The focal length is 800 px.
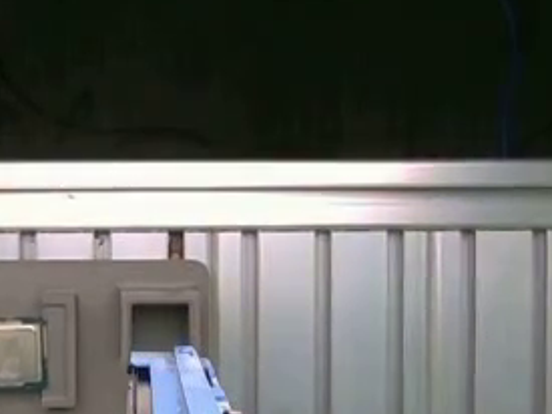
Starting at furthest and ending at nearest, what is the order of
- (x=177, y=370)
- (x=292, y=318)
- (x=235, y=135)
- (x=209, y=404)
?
1. (x=235, y=135)
2. (x=292, y=318)
3. (x=177, y=370)
4. (x=209, y=404)

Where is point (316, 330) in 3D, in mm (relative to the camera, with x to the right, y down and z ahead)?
(21, 67, 441)

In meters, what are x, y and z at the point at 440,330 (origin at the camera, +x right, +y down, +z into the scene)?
(0.088, 0.068, 0.454)

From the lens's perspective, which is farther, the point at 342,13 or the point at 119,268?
the point at 342,13

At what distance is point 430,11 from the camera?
1338 mm

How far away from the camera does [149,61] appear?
1.252m

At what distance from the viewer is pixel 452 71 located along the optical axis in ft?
4.418

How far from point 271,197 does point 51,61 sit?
2.921 feet

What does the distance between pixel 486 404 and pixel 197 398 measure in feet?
1.029

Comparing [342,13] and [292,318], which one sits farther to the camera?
[342,13]

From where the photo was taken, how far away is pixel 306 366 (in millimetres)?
440

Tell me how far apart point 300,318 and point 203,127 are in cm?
85.9

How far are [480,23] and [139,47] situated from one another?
1.814 ft

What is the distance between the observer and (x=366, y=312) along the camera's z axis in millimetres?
446

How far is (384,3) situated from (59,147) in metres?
0.570

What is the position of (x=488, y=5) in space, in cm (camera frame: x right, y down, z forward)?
(33.7, -32.5, 135.6)

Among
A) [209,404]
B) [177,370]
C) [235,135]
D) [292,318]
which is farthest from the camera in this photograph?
[235,135]

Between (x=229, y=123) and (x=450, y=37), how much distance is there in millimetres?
385

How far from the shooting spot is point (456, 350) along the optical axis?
0.455m

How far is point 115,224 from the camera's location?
422 millimetres

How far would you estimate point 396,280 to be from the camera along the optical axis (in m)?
0.450

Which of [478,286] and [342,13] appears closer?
[478,286]

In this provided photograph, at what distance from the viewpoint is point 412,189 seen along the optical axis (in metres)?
0.451
